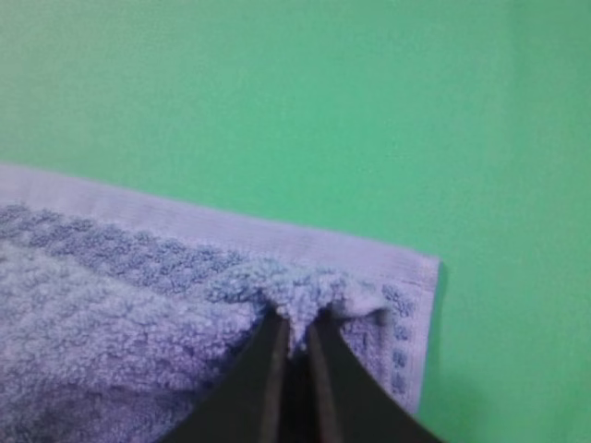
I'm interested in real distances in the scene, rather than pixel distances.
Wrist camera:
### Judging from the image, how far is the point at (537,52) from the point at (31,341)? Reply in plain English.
Just about 22.5 cm.

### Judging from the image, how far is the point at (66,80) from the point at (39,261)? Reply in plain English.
Just about 7.7 cm.

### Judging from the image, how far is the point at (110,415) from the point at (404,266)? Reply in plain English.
Just about 11.3 cm.

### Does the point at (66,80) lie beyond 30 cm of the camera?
no

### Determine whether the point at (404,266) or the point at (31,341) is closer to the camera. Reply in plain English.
The nearer one is the point at (31,341).

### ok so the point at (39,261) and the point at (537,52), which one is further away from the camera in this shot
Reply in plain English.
The point at (537,52), by depth.

